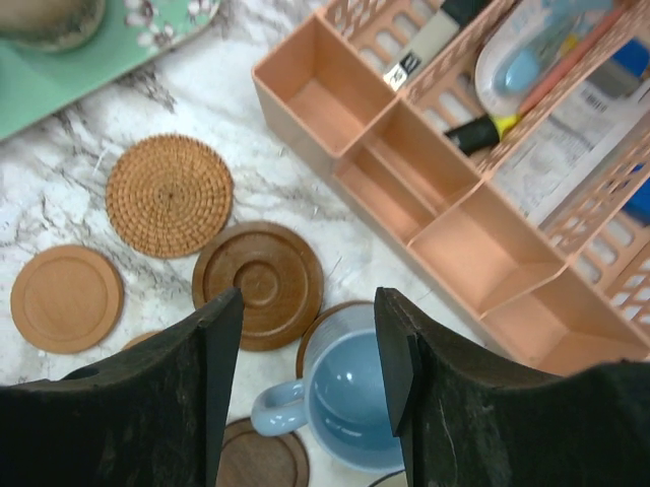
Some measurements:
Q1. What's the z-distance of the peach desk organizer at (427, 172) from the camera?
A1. Approximately 0.329 m

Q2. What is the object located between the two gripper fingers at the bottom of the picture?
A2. A blue mug

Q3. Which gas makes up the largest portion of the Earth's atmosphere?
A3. Nitrogen

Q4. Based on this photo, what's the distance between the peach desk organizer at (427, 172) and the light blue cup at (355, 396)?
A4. Approximately 0.193 m

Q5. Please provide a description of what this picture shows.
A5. The picture shows a marble-patterned surface holding several round coasters, a blue mug between two dark gripper fingers, part of a green tray with a floral pattern, and a peach plastic organizer with compartments and assorted items.

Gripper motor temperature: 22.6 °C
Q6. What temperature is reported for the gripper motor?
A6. 22.6 °C

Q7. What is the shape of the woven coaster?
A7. The woven coaster is round.

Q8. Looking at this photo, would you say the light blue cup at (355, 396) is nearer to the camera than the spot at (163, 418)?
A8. Nope

